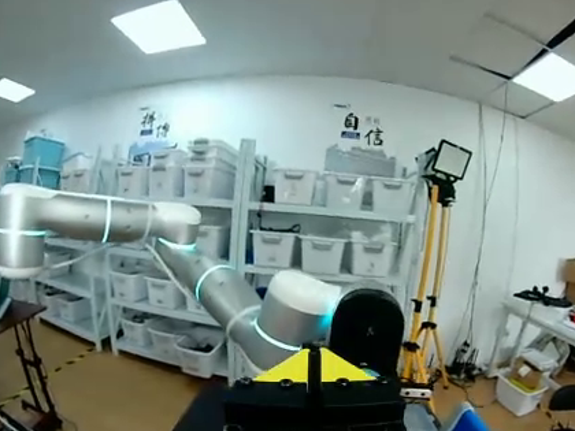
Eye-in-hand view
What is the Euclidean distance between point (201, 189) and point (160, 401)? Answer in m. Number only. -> 1.52
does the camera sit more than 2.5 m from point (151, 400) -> No
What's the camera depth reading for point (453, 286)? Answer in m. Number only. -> 2.21
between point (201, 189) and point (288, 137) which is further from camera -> point (288, 137)
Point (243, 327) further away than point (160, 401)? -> No
